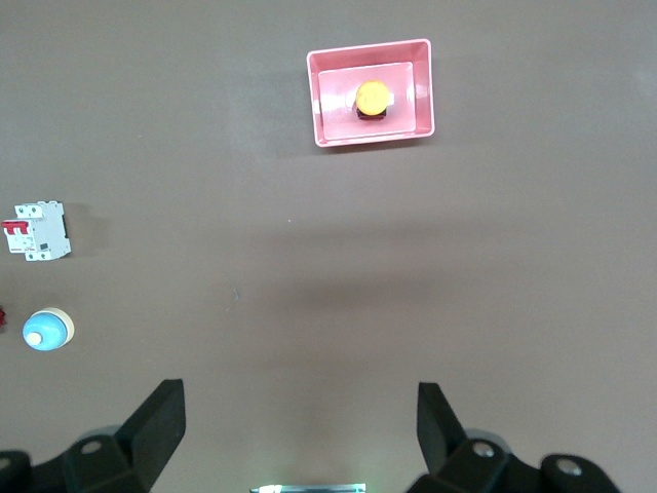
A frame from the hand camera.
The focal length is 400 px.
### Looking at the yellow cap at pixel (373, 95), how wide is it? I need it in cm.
Approximately 4 cm

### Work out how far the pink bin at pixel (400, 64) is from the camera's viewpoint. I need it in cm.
Approximately 52 cm

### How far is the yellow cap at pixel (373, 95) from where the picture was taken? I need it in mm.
Approximately 457 mm

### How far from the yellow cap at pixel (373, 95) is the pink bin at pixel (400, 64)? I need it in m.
Approximately 0.10 m

